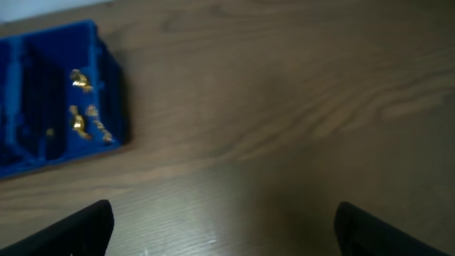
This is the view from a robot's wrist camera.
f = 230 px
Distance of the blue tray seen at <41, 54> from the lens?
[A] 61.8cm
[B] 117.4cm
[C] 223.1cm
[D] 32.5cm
[D] 32.5cm

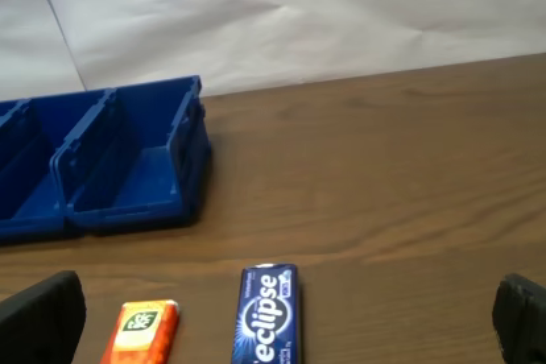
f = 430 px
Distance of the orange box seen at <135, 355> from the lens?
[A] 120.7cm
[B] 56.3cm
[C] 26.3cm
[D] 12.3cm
[C] 26.3cm

